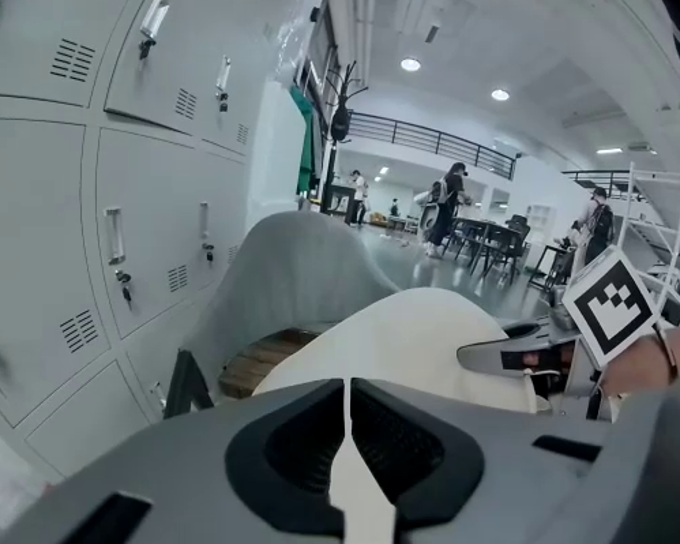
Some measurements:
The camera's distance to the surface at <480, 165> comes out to 524.1 centimetres.
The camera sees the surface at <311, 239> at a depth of 47.8 centimetres.
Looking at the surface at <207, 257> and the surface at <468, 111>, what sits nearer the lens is the surface at <207, 257>.
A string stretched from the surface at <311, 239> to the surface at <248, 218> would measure 49.7 centimetres.
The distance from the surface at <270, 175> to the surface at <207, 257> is 45.4 centimetres.
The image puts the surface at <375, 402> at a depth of 8.1 centimetres.
